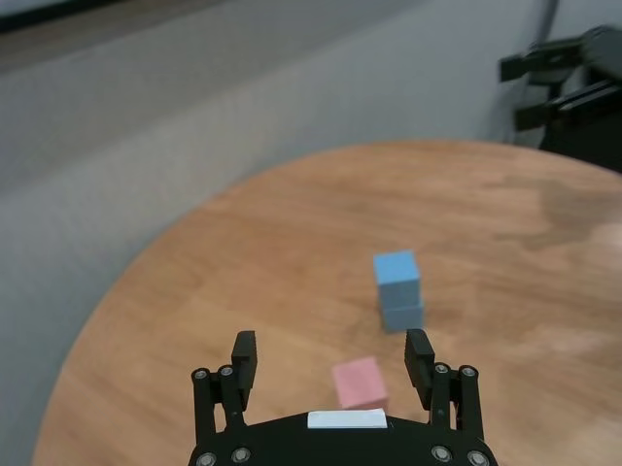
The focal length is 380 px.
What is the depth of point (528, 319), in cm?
29.1
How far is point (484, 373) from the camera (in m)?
0.266
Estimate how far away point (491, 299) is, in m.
0.310
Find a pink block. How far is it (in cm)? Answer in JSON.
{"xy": [360, 382], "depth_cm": 24.5}
